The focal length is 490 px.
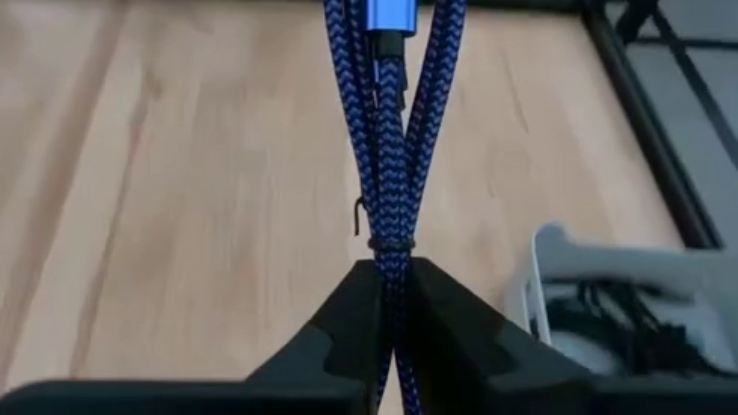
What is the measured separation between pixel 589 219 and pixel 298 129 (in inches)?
10.75

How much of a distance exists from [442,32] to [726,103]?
210.2cm

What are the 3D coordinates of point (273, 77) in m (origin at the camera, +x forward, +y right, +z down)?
(0.478, -0.096, -0.130)

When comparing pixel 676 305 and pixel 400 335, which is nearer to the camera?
pixel 400 335

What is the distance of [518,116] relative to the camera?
0.493 meters

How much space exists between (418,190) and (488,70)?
1.512 ft

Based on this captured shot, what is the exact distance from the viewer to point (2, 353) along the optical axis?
31.6 cm

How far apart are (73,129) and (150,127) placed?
0.067m

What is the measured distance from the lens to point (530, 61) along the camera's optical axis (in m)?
0.538

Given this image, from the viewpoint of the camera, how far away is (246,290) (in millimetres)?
363

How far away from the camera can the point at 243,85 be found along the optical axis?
468 mm

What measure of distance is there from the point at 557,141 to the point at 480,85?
9.6 cm

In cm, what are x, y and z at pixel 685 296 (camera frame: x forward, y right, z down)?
(40.2, 25.1, 7.0)

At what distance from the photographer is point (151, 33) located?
0.488 metres

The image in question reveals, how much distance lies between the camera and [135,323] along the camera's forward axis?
0.339m

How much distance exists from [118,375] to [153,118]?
0.228m

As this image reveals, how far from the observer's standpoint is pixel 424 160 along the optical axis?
10.0 cm

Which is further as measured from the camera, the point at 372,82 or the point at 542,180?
the point at 542,180

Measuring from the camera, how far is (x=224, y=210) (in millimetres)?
396

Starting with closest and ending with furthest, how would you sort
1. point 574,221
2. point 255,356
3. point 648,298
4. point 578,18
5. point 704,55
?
point 255,356
point 648,298
point 574,221
point 578,18
point 704,55

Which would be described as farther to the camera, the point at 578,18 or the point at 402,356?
the point at 578,18

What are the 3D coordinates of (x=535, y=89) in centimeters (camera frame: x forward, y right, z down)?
(51.7, 17.3, -12.4)

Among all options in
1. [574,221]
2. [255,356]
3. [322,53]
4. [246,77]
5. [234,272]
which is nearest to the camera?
[255,356]
